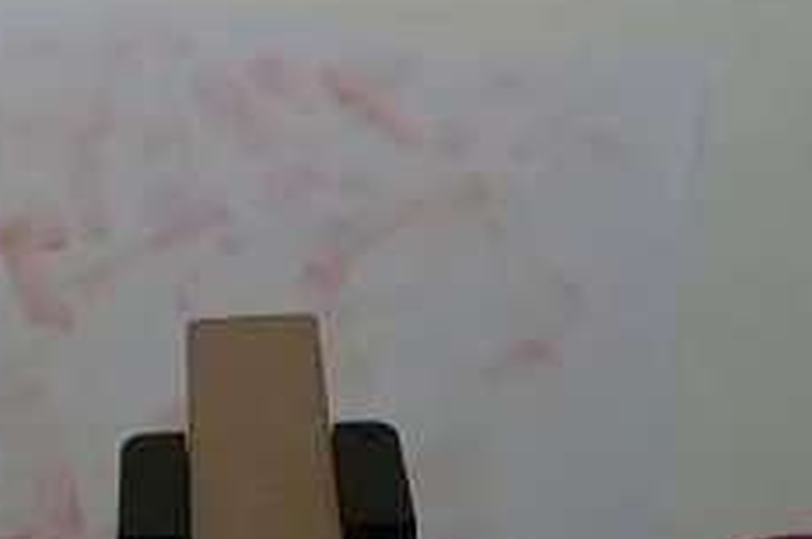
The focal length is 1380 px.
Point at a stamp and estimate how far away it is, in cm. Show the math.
Position in the image: (260, 519)
Opposite edges: (189, 535), (343, 531)
Span in the image = √((343 - 189)² + (535 - 531)²) = 154 px
Actual span ≈ 1.7 cm
Depth = focal length · actual span / span in the image = 1380 · 1.7 / 154 = 15.2 cm
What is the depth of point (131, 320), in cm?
29.6
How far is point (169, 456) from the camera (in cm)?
16.1
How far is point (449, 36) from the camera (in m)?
0.380
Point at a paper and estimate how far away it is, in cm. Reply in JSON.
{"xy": [89, 257], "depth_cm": 31.3}
